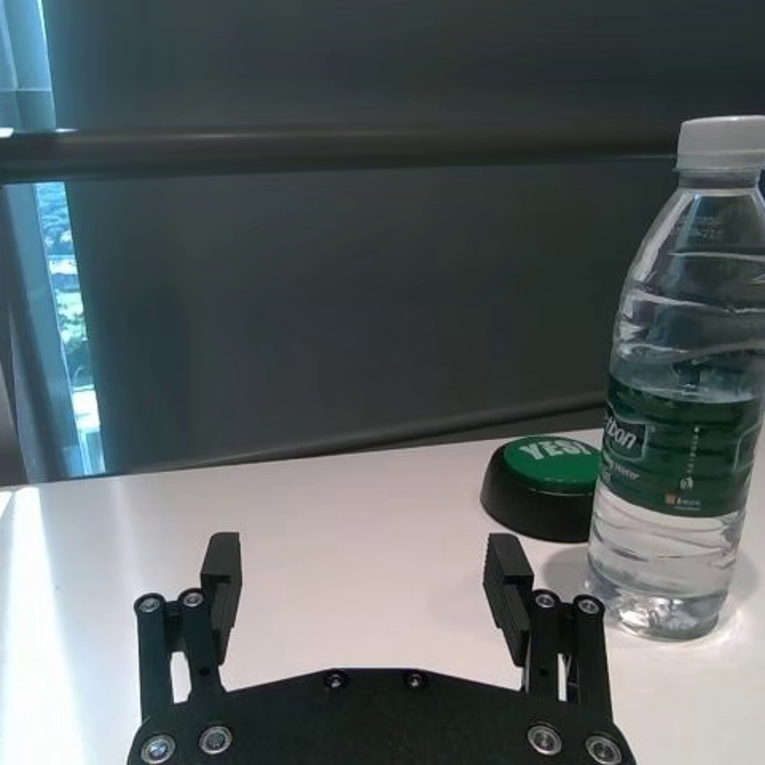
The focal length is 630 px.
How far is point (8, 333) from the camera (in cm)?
48.8
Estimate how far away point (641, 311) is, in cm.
25.2
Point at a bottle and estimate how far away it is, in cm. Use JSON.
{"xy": [698, 317], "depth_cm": 23.9}
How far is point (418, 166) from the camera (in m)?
0.66
